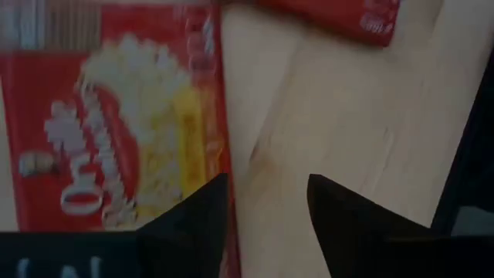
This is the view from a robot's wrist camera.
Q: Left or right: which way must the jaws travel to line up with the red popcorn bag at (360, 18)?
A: right
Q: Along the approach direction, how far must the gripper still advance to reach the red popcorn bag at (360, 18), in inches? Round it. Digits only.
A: 3
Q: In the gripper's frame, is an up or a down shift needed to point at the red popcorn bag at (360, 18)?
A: up
